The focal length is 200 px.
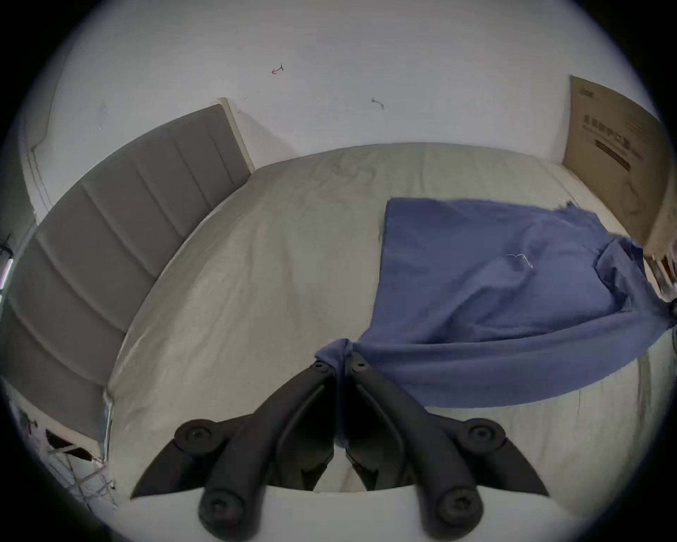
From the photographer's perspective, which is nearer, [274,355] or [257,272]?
[274,355]

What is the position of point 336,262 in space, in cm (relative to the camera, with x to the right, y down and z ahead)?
(-0.4, -1.3, 27.5)

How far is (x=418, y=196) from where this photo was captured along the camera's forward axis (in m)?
0.351

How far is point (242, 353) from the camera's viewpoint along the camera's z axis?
20.8 cm

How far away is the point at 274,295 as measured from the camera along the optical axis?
0.258 m

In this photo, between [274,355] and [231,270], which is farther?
[231,270]

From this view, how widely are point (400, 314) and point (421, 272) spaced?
2.39 inches

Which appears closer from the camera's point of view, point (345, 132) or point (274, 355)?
point (274, 355)

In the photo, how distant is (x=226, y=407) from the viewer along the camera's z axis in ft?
0.540

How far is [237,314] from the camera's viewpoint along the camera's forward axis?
0.249 metres

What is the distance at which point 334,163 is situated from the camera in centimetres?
56.5

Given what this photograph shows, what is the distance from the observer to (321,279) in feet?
0.850

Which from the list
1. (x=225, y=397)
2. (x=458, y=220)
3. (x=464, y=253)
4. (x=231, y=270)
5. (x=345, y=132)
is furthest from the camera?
(x=345, y=132)

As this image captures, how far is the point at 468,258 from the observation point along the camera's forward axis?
0.698 ft

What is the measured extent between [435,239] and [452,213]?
73 millimetres

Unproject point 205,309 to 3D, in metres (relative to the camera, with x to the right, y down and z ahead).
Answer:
(-0.210, 0.060, 0.267)

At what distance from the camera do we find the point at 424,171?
423mm

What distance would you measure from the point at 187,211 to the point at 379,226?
1.818ft

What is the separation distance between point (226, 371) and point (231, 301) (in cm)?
10.6

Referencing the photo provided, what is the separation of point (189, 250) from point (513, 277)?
25.07 inches

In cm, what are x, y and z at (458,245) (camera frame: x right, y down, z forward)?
(15.6, -3.4, 22.9)

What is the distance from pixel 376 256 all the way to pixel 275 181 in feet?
1.569

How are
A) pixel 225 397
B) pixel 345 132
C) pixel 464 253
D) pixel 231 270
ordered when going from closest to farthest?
pixel 225 397
pixel 464 253
pixel 231 270
pixel 345 132
